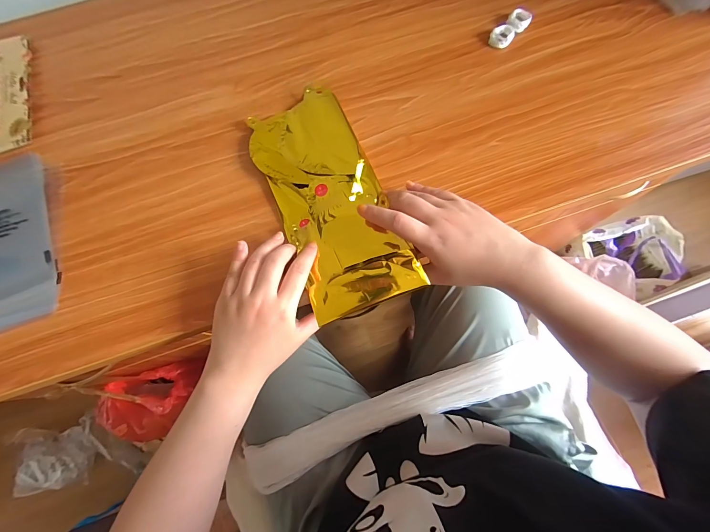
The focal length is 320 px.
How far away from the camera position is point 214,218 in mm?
369

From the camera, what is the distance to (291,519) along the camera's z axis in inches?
16.75

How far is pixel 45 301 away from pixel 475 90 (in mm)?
560

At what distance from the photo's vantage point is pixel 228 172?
389 mm

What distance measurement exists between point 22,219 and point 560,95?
67.0 cm

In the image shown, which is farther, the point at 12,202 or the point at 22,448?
the point at 22,448

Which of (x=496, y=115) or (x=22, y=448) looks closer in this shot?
(x=496, y=115)

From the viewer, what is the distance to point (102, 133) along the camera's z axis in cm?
41.1

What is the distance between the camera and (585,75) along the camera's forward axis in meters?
0.41

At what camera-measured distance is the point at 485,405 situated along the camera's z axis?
0.47m

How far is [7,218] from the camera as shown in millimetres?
375

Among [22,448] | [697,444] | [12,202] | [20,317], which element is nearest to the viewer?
[697,444]

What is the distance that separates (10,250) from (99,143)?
0.527 feet

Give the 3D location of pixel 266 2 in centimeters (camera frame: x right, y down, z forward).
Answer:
(-12.9, -38.5, 46.4)

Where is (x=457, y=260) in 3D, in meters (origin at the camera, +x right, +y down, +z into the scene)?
(0.099, -0.005, 0.307)

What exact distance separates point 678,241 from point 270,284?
1106 mm

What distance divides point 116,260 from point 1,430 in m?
1.31

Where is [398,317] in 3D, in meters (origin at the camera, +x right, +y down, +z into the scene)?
(0.147, 0.176, 1.083)

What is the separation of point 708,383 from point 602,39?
0.43 metres

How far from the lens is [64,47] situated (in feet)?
1.47

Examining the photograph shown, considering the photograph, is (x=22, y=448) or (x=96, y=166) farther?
(x=22, y=448)

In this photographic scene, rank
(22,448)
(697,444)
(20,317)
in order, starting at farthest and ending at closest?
(22,448) > (20,317) > (697,444)

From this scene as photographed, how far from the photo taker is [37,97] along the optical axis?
0.42 metres
